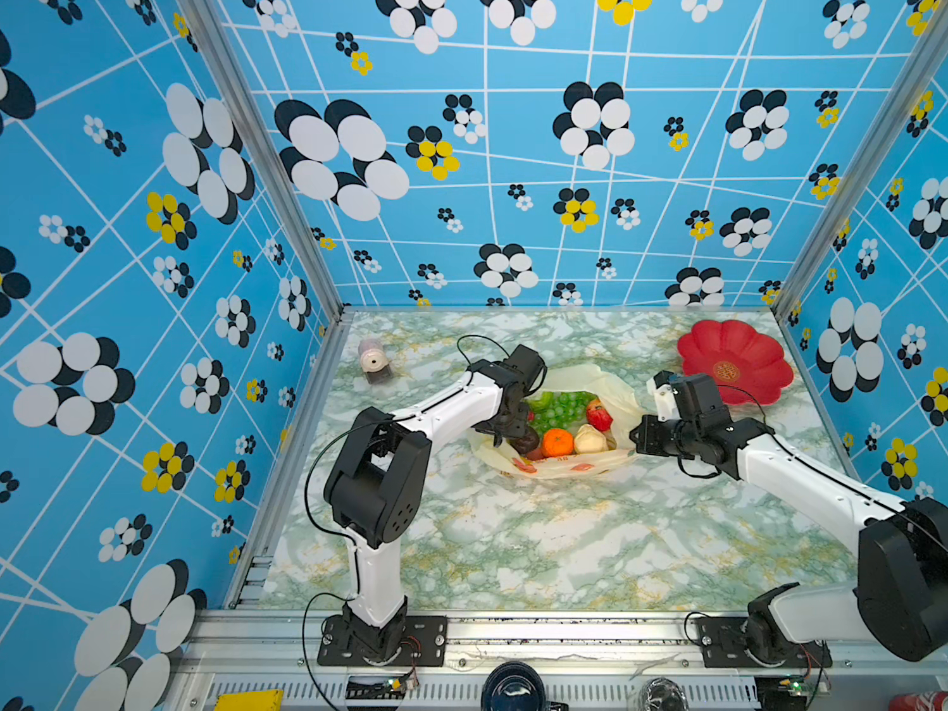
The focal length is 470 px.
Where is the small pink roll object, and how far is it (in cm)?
(373, 355), 102.9 cm
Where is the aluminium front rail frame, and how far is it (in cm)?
(590, 665), 73.7 cm
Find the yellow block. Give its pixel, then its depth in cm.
(255, 699), 69.5 cm
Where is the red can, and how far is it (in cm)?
(928, 700), 62.3 cm
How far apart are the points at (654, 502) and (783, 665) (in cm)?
30.6
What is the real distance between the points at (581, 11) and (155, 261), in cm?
76.7
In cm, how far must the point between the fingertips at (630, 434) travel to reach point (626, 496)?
12.7
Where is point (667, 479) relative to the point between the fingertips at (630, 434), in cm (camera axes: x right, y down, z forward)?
8.3, 9.7, 4.0
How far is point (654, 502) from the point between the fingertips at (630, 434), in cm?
14.2
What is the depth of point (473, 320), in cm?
120.1
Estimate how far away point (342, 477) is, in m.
0.518
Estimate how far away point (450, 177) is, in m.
0.989
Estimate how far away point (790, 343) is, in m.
1.216
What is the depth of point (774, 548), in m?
0.847
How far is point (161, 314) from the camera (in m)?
0.707
